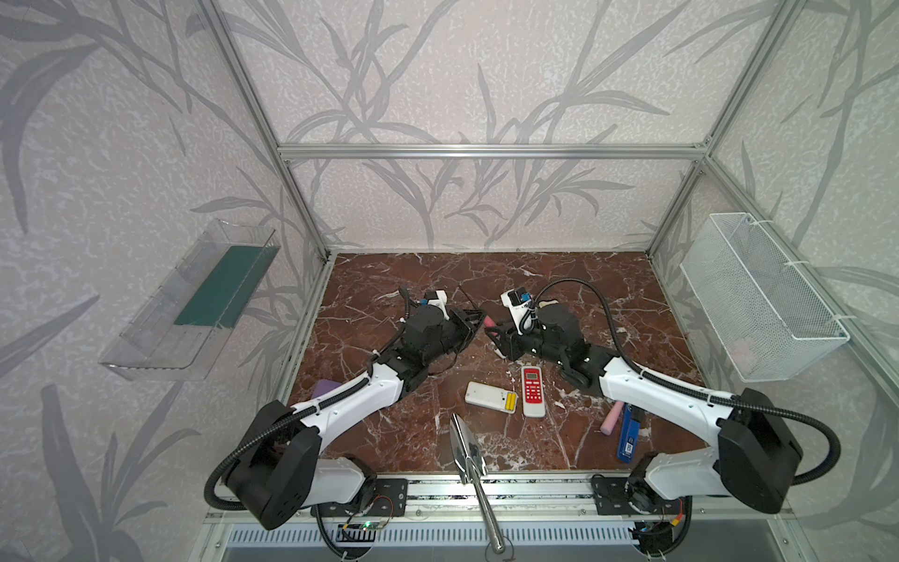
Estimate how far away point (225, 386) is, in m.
0.806
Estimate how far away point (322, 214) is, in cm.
116.2
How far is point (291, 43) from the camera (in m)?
0.784
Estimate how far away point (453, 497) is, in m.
0.771
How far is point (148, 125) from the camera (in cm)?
60.4
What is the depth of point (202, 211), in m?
0.736
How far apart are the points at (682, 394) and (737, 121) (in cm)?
79.4
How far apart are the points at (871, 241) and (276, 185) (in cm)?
134.6
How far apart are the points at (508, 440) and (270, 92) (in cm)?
104.7
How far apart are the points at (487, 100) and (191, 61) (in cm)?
64.0
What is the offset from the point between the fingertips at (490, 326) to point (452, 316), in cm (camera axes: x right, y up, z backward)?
-8.6, 3.1, 7.0
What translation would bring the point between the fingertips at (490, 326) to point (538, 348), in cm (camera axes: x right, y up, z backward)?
9.1, -3.0, 10.9
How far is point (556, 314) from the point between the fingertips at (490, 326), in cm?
21.3
